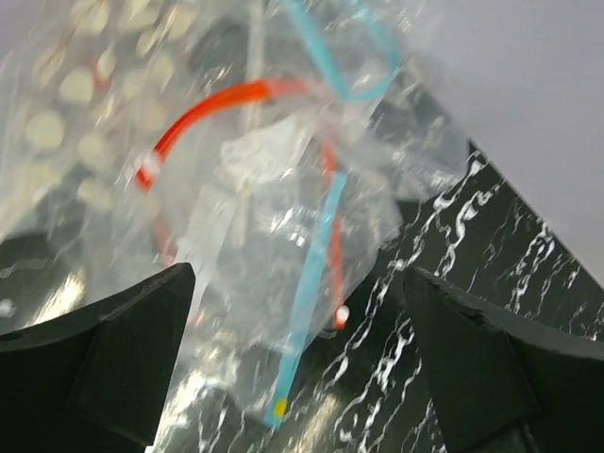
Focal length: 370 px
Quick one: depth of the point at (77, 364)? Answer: 78 mm
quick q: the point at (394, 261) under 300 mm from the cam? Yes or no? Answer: no
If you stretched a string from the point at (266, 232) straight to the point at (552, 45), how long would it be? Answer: 317 mm
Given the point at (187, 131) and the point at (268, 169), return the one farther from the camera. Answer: the point at (268, 169)
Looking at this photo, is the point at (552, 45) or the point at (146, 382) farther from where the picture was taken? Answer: the point at (552, 45)
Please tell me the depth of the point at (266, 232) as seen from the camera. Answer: 357 mm
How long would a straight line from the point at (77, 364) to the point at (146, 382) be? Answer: 38 mm
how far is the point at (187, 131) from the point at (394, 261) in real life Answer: 280 mm
